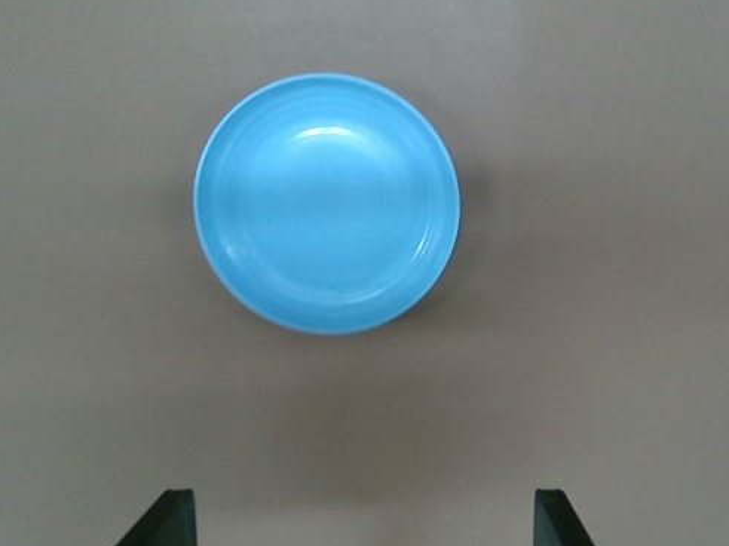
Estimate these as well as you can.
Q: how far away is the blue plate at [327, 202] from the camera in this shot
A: 44.7 cm or so.
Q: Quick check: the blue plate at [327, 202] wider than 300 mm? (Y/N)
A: N
